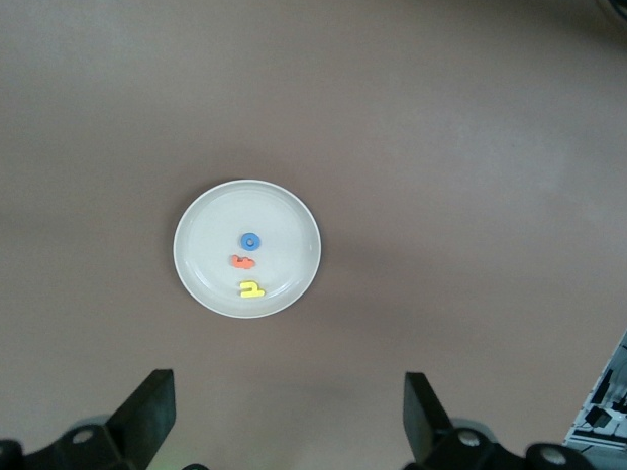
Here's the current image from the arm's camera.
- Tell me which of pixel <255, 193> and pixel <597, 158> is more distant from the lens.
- pixel <597, 158>
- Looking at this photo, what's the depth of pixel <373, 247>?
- 587 millimeters
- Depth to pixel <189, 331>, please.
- 575 millimeters
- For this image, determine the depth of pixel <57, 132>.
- 482 millimeters
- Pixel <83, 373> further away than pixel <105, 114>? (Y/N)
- Y
